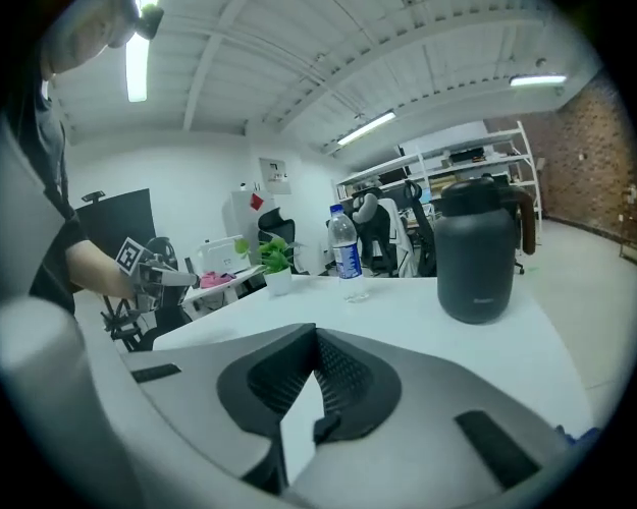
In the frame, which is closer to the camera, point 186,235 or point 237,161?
point 186,235

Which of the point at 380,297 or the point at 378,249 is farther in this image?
the point at 378,249

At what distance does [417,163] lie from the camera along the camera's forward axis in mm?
2670

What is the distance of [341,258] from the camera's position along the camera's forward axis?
1.135 ft

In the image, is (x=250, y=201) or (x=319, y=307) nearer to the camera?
(x=319, y=307)

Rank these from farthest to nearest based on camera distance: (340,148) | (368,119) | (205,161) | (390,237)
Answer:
(340,148)
(368,119)
(205,161)
(390,237)

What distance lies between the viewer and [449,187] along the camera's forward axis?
0.18 m

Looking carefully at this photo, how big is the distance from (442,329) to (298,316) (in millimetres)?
302

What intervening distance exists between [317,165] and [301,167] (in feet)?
1.79

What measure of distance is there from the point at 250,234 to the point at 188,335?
4.769 ft

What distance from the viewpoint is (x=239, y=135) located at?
1862 mm

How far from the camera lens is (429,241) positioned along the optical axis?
3.535ft

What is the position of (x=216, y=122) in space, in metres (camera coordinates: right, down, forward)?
(-1.522, -1.951, 1.584)

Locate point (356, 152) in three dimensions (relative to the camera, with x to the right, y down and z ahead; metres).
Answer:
(0.949, -2.559, 3.353)

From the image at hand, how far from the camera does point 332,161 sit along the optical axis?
134.63 inches

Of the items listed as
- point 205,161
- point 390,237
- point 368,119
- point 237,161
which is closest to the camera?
point 390,237

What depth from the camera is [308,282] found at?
58.7 cm

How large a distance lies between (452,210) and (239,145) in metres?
2.73

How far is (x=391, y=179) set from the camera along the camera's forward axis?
3233 mm

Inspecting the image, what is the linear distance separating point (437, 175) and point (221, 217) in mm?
3499

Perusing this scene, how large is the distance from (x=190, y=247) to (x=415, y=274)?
2.52m

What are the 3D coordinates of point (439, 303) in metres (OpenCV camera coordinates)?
(0.241, 0.100, 0.254)

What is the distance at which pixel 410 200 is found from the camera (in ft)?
3.63
